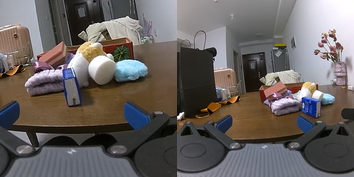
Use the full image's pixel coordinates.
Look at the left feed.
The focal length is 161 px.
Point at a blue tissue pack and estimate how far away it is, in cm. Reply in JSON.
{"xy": [72, 87], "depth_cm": 27.2}
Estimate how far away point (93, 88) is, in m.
0.35
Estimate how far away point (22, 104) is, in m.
0.33
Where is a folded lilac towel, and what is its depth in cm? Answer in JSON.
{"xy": [45, 81], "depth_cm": 36.2}
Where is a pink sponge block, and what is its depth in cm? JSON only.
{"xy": [56, 54], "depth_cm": 45.6}
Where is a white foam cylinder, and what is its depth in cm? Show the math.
Location: (102, 70)
Opposite edges: (92, 79), (112, 59)
Size in the image = √((112 - 92)² + (79 - 59)²) = 28 px
Real size ≈ 5.9 cm
Distance from the camera = focal length × real size / size in the image = 161 × 5.9 / 28 = 33.9 cm
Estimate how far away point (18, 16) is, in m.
3.09
